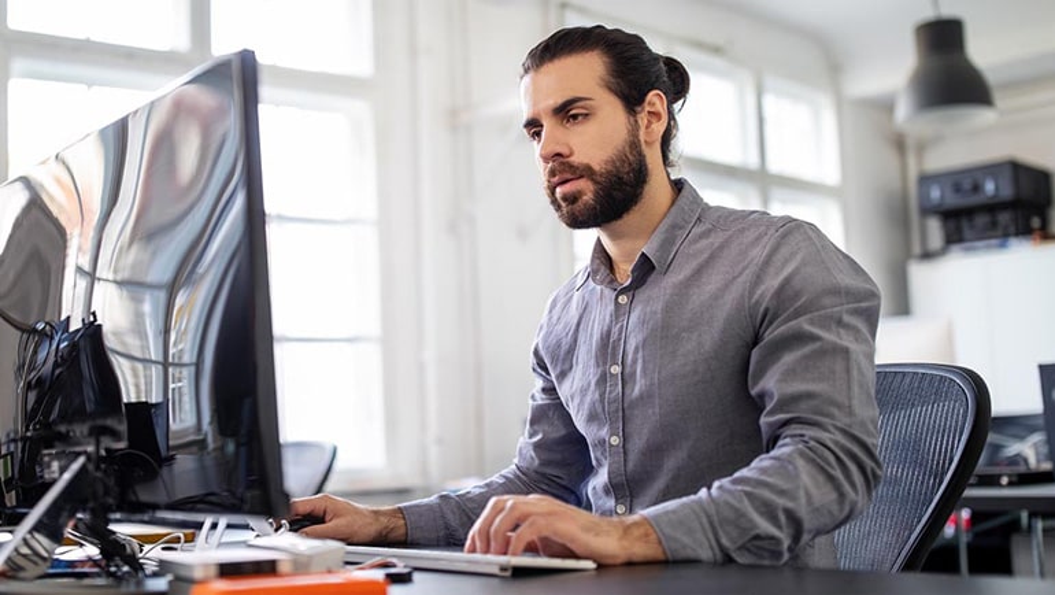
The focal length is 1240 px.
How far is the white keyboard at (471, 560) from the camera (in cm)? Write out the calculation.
Opposite edges: (345, 555), (592, 569)
Physical span ≈ 21.0 cm
Span in pixels = √((592 - 345)² + (569 - 555)²) = 247 px
Depth = focal length · physical span / span in pixels = 1240 · 21.0 / 247 = 105.4 cm
